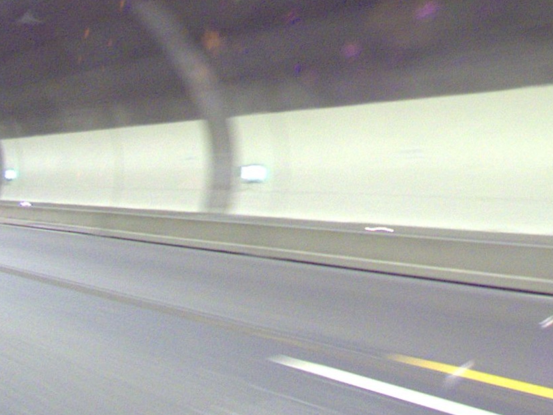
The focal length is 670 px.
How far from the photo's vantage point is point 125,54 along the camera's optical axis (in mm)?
22863

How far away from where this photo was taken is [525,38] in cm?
1229

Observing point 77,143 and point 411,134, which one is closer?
point 411,134

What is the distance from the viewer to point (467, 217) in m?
14.3

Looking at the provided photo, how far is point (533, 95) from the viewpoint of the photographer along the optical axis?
12796 mm

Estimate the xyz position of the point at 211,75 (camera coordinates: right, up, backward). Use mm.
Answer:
(-1857, 3853, -20376)

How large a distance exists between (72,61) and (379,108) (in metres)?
13.8

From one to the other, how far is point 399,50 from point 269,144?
6.16m

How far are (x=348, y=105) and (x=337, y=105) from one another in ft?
1.16

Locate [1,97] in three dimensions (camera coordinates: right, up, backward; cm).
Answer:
(-1216, 491, -3268)

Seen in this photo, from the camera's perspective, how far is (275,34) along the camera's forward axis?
17.2 meters

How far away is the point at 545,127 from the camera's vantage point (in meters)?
12.8

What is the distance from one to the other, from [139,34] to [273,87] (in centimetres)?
526

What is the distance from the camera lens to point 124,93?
24.7 meters

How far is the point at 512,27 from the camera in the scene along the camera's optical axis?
12352mm

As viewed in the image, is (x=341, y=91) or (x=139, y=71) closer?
(x=341, y=91)

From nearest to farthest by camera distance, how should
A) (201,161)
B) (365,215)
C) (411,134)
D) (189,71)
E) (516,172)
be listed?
(516,172), (411,134), (365,215), (189,71), (201,161)

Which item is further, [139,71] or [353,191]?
[139,71]

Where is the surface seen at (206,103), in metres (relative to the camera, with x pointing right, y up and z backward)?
(-2.12, 3.21, -21.51)

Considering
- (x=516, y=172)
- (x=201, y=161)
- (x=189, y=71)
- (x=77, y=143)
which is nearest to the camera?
(x=516, y=172)

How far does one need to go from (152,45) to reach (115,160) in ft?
23.6

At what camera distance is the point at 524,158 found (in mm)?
13253

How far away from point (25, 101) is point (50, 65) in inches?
195
